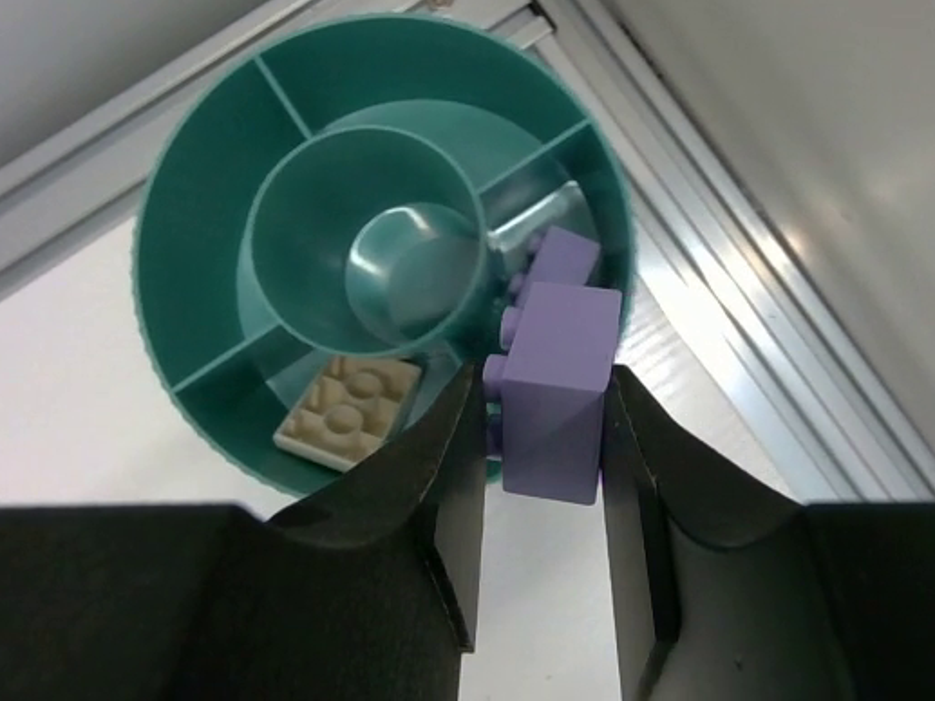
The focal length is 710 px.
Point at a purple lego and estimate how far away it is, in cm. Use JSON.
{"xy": [550, 380], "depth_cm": 12.8}
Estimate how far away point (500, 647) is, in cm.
28.5
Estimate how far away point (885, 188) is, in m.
0.24
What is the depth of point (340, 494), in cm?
8.0
